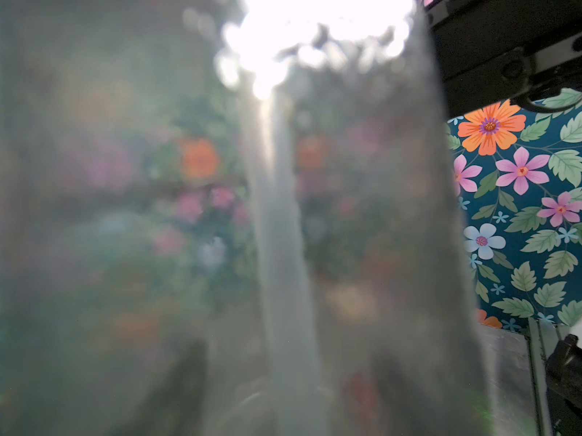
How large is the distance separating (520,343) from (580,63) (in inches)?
25.33

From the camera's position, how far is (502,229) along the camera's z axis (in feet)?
1.818

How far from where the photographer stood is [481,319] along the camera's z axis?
2.044 feet

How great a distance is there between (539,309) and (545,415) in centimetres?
25.6

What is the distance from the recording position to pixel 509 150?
51.2 centimetres

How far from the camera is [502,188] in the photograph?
1.757 feet

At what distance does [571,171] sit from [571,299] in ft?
0.859

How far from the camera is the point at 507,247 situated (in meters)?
0.557

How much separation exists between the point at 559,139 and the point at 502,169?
9.6 cm

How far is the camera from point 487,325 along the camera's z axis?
618 mm

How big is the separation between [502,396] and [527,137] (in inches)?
18.62

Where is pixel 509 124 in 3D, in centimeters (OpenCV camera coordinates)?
(46.2, -18.6, 50.3)

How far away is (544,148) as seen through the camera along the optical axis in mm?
480

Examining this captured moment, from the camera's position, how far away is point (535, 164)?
1.621 feet

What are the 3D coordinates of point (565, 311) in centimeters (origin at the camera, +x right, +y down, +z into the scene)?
(61.0, 19.5, 52.5)

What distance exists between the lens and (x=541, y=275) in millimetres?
534

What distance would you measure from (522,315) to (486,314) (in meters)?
0.070

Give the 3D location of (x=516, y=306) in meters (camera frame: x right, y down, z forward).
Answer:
(0.545, 0.200, 0.573)
